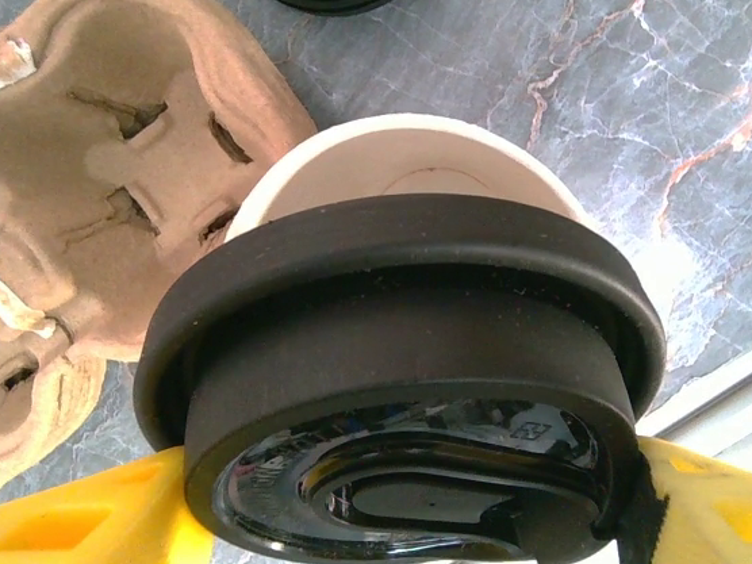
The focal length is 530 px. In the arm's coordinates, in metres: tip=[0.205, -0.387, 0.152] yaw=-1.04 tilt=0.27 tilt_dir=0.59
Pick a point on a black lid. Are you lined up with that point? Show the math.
Black lid: pixel (406, 391)
Spot straight below the gripper: (418, 468)
Error right in the picture: about 0.000 m
Error up in the picture: about 0.024 m
Picture right, in the arm's axes = (cos(yaw), sin(yaw)) = (cos(-1.04), sin(-1.04)) = (0.506, -0.862)
Picture up, in the arm's axes = (-sin(yaw), cos(yaw)) = (0.862, 0.506)
Move = error right * picture right + error up * picture up = 0.000 * (0.506, -0.862) + 0.024 * (0.862, 0.506) = (0.021, 0.012) m
Target = tip + move = (0.205, -0.387) + (0.021, 0.012) = (0.226, -0.375) m
Length of the move = sqrt(0.021^2 + 0.012^2) = 0.024 m
Lined up (within 0.02 m)? 0.024 >= 0.02, so no
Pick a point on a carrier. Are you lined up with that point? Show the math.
Carrier: pixel (92, 204)
Spot straight below the gripper: (418, 468)
Error right in the picture: about -0.119 m
Error up in the picture: about 0.043 m
Picture right, in the arm's axes = (cos(yaw), sin(yaw)) = (cos(-1.04), sin(-1.04)) = (0.506, -0.862)
Picture up, in the arm's axes = (-sin(yaw), cos(yaw)) = (0.862, 0.506)
Move = error right * picture right + error up * picture up = -0.119 * (0.506, -0.862) + 0.043 * (0.862, 0.506) = (-0.023, 0.124) m
Target = tip + move = (0.205, -0.387) + (-0.023, 0.124) = (0.182, -0.263) m
Length of the move = sqrt((-0.023)^2 + 0.124^2) = 0.126 m
Lined up (within 0.02 m)? 0.126 >= 0.02, so no
